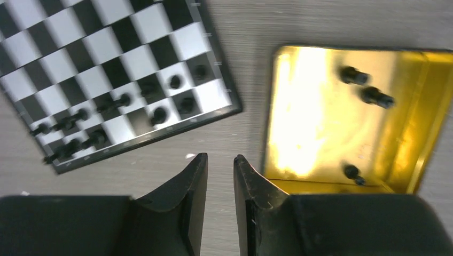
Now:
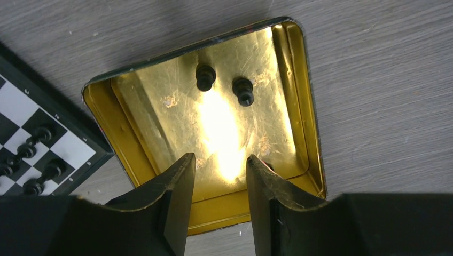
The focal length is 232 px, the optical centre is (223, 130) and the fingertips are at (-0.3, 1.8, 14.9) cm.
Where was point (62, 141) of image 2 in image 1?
[207, 85]
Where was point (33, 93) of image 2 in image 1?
[212, 38]
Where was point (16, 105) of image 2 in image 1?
[191, 42]
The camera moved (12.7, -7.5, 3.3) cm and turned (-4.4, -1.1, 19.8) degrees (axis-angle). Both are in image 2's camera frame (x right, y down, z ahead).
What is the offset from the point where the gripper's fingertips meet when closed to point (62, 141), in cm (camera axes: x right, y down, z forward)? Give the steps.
In image 1: (207, 85)
Lens distortion: small
Without the rotation = (207, 85) rotated by (4.4, 1.1, -19.8) degrees = (194, 74)
Parallax in x = 194 - 62 = 132 px
Pixels from centre = 194 - 223 = -29 px
Depth = (focal length · move right - pixels from centre · move ahead) / parallax = (232 · 12.7 - (-29) · 3.3) / 132 = (2946.4 - (-95.7)) / 132 = 3042.1 / 132 = 23.0 cm
Right of the camera ≈ -16.1 cm
Down from the camera ≈ 1.0 cm
From the fingertips = (right, down, depth) - fingertips = (-16.1, 1.0, 23.0) - (-0.3, 1.8, 14.9) = (-15.8, -0.8, 8.1) cm
Between the fingers? no
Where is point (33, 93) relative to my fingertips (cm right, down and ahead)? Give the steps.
In image 1: (212, 38)
Lens distortion: small
Without the rotation = (212, 38) rotated by (4.4, 1.1, -19.8) degrees = (182, 26)
Parallax in x = 182 - 33 = 149 px
Pixels from centre = 182 - 223 = -41 px
Depth = (focal length · move right - pixels from centre · move ahead) / parallax = (232 · 12.7 - (-41) · 3.3) / 149 = (2946.4 - (-135.3)) / 149 = 3081.7 / 149 = 20.7 cm
Right of the camera ≈ -17.2 cm
Down from the camera ≈ -3.4 cm
From the fingertips = (right, down, depth) - fingertips = (-17.2, -3.4, 20.7) - (-0.3, 1.8, 14.9) = (-16.9, -5.2, 5.8) cm
Between the fingers? no
